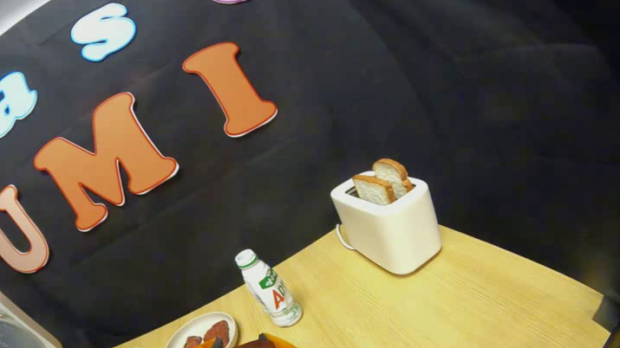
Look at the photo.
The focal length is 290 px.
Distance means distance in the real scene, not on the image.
(1) How much distance lies between pixel column 265, row 12 and pixel column 59, row 174, point to point?
Solution: 83.8 centimeters
(2) depth from camera for pixel column 60, row 206
Solution: 55.6 centimeters
(3) What is the distance between pixel column 198, row 58 and pixel column 112, row 257, measured point to point?
Solution: 70.8 centimeters
(4) Could you work out the distance between pixel column 127, row 276 and pixel column 60, row 206?
Solution: 32.6 centimeters
(5) Depth check: which is nearer the camera, pixel column 127, row 276 or pixel column 59, row 174?
Solution: pixel column 59, row 174
